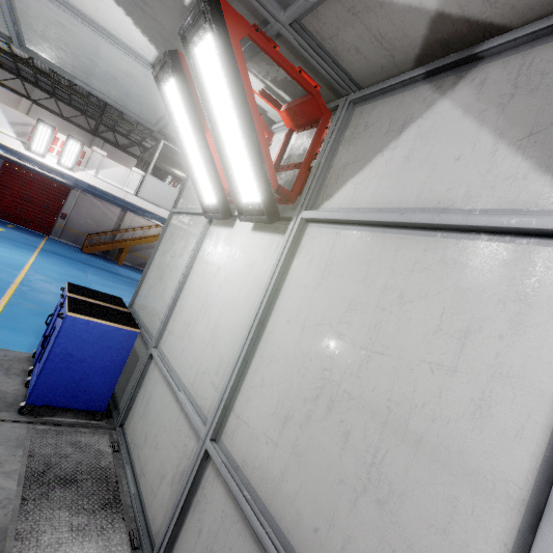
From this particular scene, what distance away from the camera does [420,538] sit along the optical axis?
4.06 ft

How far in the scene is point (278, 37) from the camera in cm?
248

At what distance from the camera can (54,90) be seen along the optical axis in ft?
73.5

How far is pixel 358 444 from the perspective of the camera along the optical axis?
1581mm

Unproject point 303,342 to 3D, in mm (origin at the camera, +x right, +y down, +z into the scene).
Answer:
(180, 427, 2138)

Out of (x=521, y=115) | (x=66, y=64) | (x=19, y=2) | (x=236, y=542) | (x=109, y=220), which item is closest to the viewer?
(x=521, y=115)

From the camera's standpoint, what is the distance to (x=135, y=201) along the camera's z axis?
52.9ft

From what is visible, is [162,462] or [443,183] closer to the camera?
[443,183]

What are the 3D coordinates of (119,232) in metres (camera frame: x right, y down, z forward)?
(-11.17, -3.15, 24.55)

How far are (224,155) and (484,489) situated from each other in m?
2.85

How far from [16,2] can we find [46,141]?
12106 millimetres

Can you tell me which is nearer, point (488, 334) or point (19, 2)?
point (488, 334)

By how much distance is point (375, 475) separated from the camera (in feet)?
4.80

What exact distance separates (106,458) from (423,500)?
3484 mm

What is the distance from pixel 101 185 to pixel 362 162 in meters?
15.8

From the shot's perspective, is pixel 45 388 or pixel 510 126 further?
pixel 45 388

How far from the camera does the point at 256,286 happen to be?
112 inches

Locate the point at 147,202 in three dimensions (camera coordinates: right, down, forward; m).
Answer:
(-6.15, -3.56, 16.38)

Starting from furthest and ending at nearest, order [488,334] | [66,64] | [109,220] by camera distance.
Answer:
[109,220] > [66,64] > [488,334]

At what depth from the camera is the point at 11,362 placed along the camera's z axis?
485 centimetres

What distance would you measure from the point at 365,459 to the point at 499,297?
0.94 meters

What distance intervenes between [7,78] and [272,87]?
27.9m

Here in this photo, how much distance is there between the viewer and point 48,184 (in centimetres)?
2435
